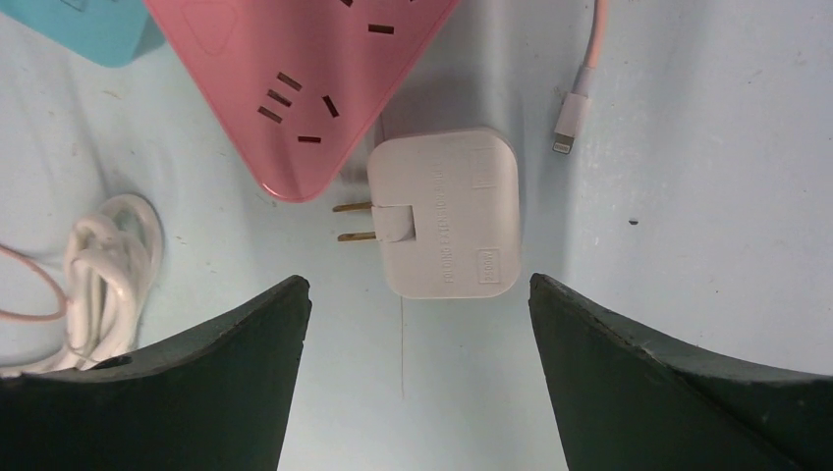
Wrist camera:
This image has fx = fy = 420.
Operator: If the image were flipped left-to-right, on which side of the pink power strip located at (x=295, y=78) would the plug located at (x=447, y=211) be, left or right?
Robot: left
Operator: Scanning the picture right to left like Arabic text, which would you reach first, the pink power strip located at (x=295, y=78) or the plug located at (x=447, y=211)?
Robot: the plug
